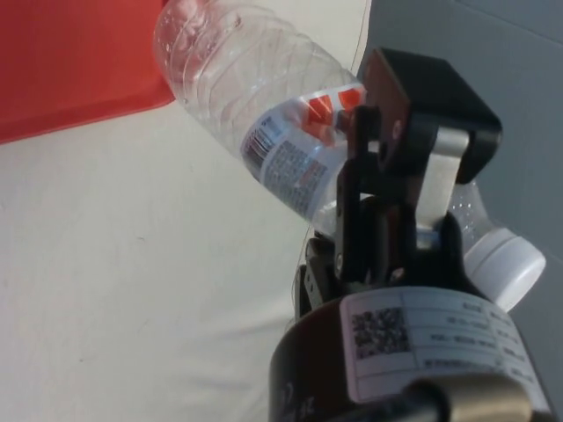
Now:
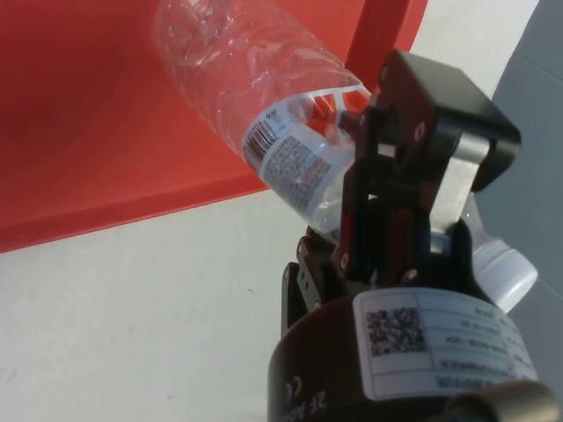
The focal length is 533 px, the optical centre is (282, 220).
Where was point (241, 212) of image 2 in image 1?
[107, 164]
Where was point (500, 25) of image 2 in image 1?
out of view
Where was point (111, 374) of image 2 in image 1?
[10, 346]
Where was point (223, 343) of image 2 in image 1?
[139, 311]
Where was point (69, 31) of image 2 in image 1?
out of view
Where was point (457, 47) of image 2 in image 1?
out of view
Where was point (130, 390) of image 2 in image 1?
[41, 364]
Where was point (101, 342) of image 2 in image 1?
out of view
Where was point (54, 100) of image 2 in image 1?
out of view
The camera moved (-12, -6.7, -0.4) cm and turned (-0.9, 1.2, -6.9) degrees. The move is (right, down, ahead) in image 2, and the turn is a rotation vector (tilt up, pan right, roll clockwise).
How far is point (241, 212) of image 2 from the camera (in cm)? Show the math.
Match in image 1: (107, 164)
Lens distortion: small
Corrected for the turn = (107, 164) rotated by (0.9, -1.2, 6.9) degrees = (103, 134)
Shift in x = 103 − 241 = -138 px
Pixels from centre = 103 − 282 = -179 px
Depth = (focal length × move right − pixels from centre × move ahead) ÷ shift = (533 × (-12) − (-179) × (-0.4)) ÷ (-138) = (-6396 − 71.6) ÷ (-138) = -6467.6 ÷ (-138) = 46.9 cm
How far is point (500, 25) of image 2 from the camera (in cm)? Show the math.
Match in image 1: out of view, so can't triangulate
Estimated depth ≈ 51.9 cm
